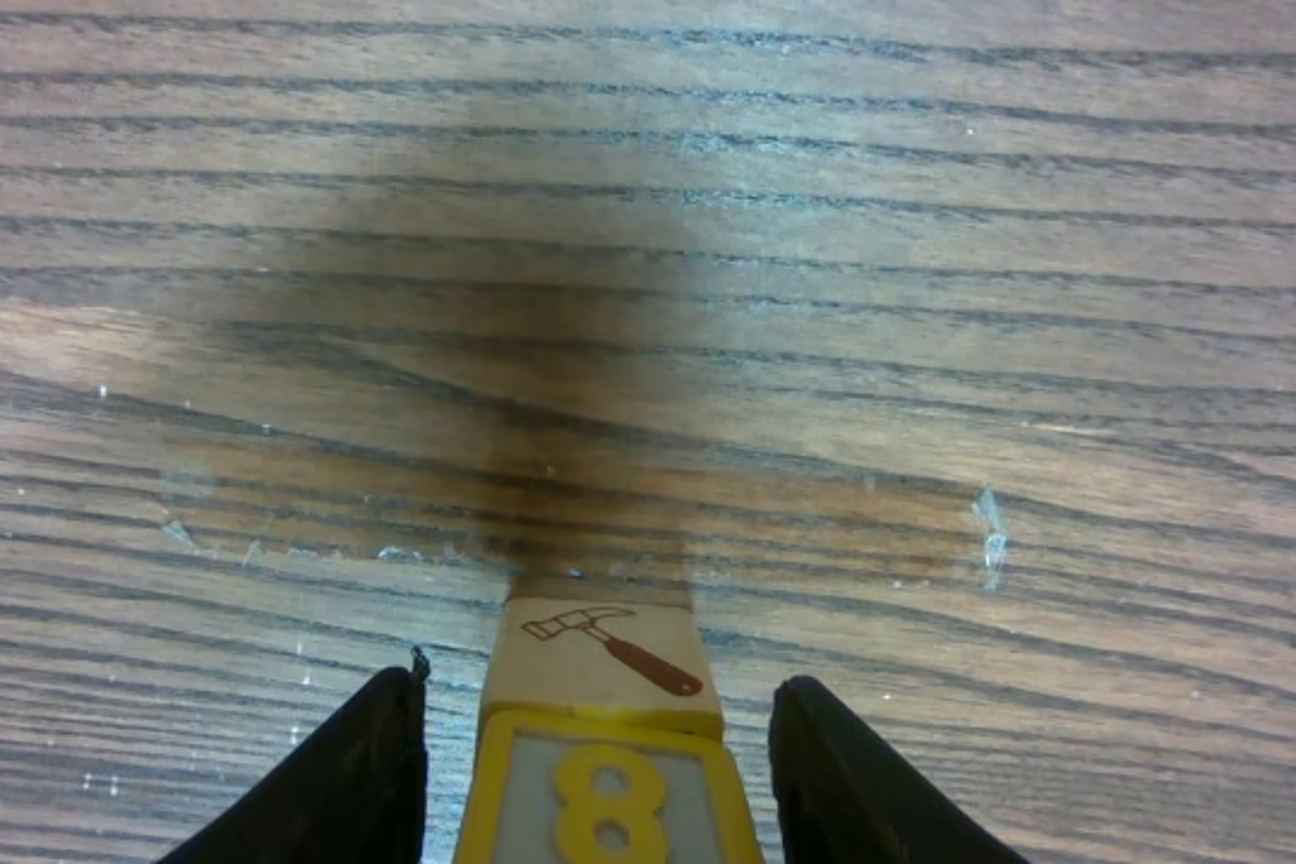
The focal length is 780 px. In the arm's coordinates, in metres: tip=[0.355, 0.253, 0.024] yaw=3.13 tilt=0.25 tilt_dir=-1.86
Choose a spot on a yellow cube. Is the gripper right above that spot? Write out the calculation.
Yellow cube: at (596, 793)
Going straight down, the gripper lands at: (617, 714)
Offset right in the image ≈ -0.003 m
Offset up in the image ≈ 0.003 m
Image right, in the arm's axes = (cos(yaw), sin(yaw)) = (cos(3.13), sin(3.13)) = (-1.000, 0.012)
Image up, in the arm's axes = (-sin(yaw), cos(yaw)) = (-0.012, -1.000)
Move = offset right × image right + offset up × image up = -0.003 × (-1.000, 0.012) + 0.003 × (-0.012, -1.000) = (0.003, -0.003) m
Goal = tip + move = (0.355, 0.253) + (0.003, -0.003) = (0.358, 0.250) m
Distance to move = √(0.003² + (-0.003)²) = 0.004 m
Lined up (within 0.02 m)? 0.004 < 0.02, so yes
